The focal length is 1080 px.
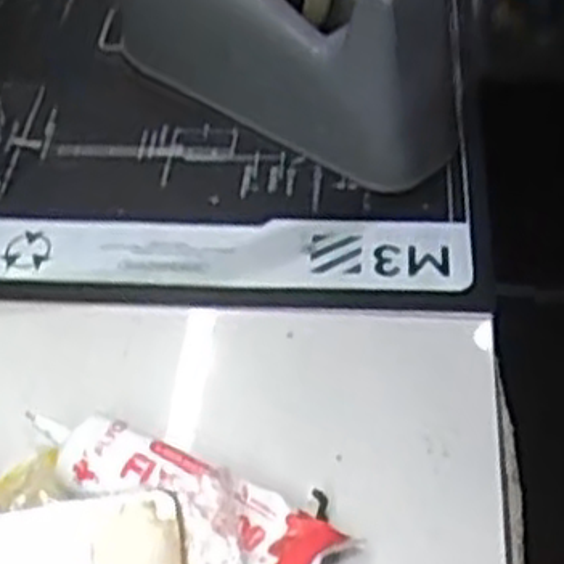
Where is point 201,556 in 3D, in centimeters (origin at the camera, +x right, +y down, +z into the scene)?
(-2.7, 9.4, 37.9)

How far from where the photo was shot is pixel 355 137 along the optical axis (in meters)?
0.541

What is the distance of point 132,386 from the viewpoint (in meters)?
0.463

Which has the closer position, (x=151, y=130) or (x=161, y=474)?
(x=161, y=474)

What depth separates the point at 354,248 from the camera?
0.503 meters

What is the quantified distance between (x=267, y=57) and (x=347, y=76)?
1.94 inches

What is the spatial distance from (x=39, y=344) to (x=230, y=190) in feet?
0.410

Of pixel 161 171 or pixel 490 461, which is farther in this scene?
pixel 161 171

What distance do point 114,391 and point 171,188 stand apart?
12.6 cm

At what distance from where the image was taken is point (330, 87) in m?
0.528

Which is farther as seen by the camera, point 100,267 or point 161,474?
point 100,267

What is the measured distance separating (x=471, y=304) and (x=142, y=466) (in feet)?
0.529

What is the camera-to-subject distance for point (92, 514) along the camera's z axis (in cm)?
38.5

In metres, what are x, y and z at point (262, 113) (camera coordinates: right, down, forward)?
(-0.010, -0.089, 0.565)

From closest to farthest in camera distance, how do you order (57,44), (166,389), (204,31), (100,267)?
1. (166,389)
2. (100,267)
3. (204,31)
4. (57,44)

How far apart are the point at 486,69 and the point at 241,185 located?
66.6cm

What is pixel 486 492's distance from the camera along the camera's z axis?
42.3 cm

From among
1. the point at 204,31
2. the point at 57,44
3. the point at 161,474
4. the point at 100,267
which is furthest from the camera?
the point at 57,44

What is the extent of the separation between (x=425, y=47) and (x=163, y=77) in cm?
16.6

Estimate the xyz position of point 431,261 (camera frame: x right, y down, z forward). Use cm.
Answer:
(6.8, -1.0, 49.4)

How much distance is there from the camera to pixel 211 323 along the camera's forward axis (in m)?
0.476

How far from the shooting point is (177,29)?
0.573 metres

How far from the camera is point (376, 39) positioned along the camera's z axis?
1.617 ft
